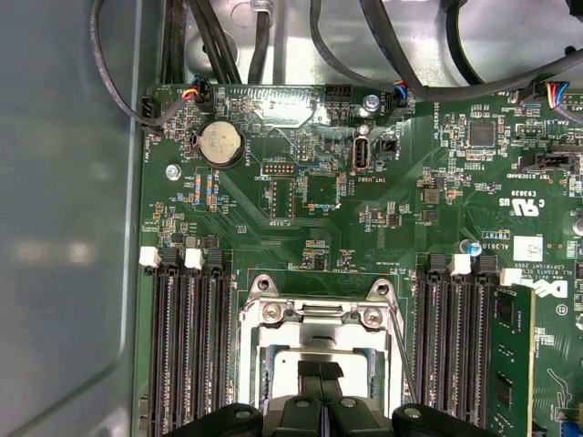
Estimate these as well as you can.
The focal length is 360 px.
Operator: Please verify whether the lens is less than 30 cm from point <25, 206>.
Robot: Yes.
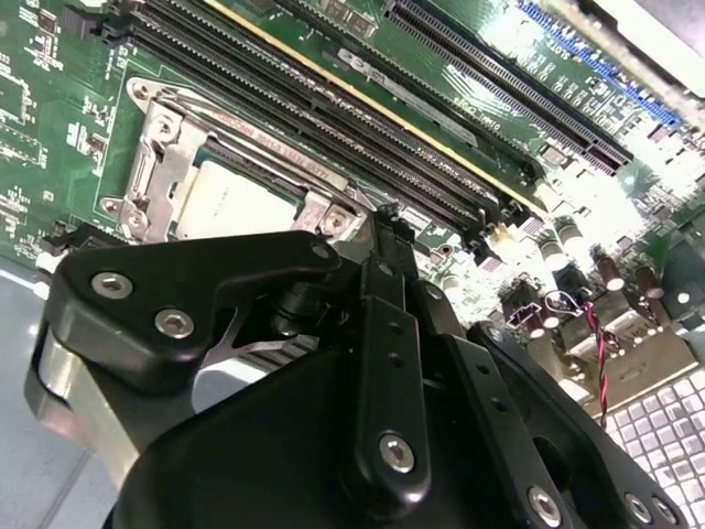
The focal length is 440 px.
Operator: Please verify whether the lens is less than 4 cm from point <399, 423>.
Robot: No.
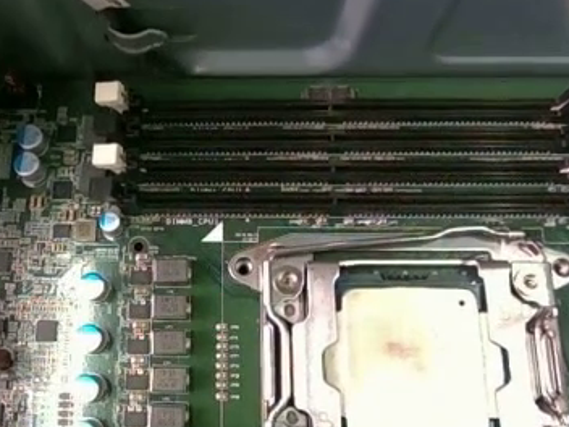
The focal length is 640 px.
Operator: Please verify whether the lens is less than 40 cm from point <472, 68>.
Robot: Yes.
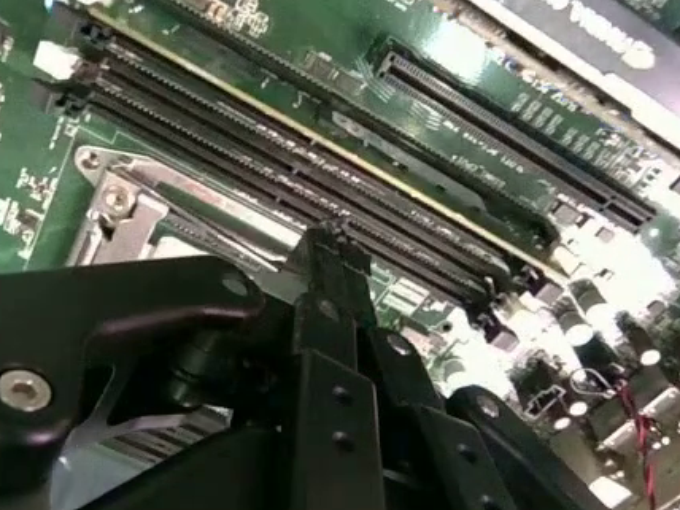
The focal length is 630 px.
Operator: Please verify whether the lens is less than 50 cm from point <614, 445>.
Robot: Yes.
